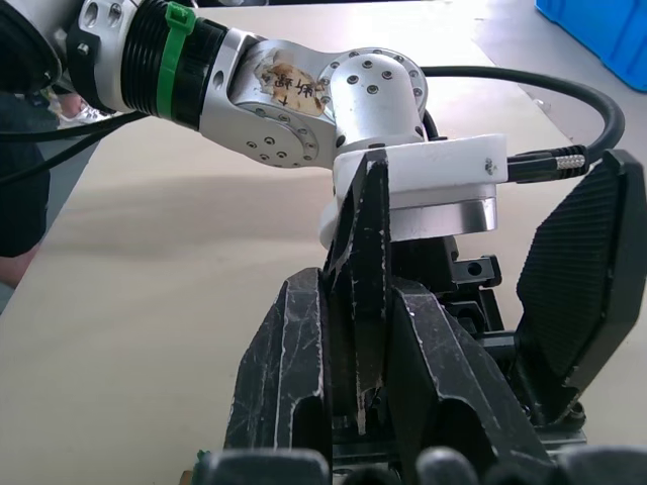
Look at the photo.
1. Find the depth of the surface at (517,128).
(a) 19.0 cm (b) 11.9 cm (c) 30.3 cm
c
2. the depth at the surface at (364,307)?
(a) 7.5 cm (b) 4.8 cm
a
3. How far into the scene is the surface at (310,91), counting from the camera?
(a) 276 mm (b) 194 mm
b
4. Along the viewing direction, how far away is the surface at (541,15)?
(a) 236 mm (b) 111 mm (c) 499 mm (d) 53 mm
c
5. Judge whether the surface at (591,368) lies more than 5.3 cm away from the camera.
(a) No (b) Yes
b
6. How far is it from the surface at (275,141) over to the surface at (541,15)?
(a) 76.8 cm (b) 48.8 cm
b
